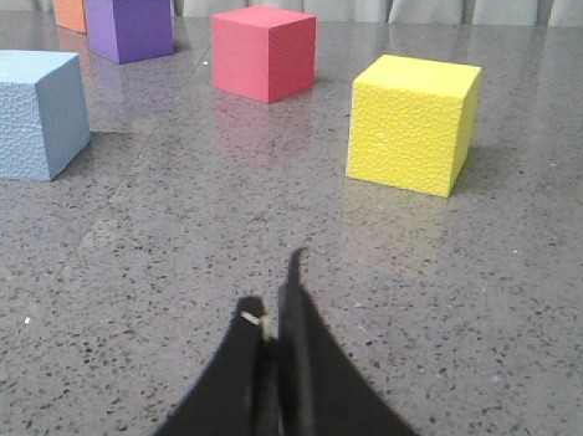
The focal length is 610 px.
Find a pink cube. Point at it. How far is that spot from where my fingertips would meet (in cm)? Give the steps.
Where the fingertips would meet: pixel (280, 341), depth: about 11.7 cm
Pink cube: pixel (264, 45), depth: about 46.2 cm
Forward = object depth - fingertip depth = 46.2 - 11.7 = 34.5 cm
Right of the fingertips: about -0.3 cm
Down from the fingertips: about -12.8 cm
Straight-line distance = sqrt(forward^2 + right^2 + down^2) = sqrt(34.5^2 + (-0.3)^2 + (-12.8)^2) = 36.8 cm
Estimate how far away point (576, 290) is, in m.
0.27
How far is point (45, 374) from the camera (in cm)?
22.1
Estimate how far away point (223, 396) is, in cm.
7.9
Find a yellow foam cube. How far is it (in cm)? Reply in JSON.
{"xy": [413, 106], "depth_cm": 33.0}
